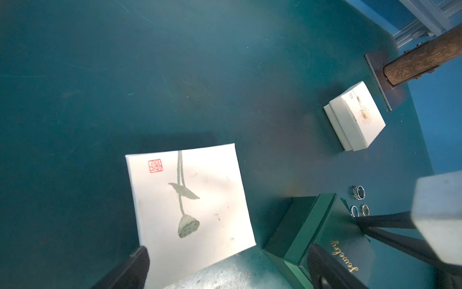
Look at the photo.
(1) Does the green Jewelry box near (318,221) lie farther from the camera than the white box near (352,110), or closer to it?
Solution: closer
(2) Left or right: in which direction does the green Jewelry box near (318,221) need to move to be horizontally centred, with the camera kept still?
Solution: left
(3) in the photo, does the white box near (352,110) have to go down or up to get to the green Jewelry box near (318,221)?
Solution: down
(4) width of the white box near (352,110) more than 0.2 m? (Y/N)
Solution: N
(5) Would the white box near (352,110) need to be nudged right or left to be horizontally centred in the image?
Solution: left
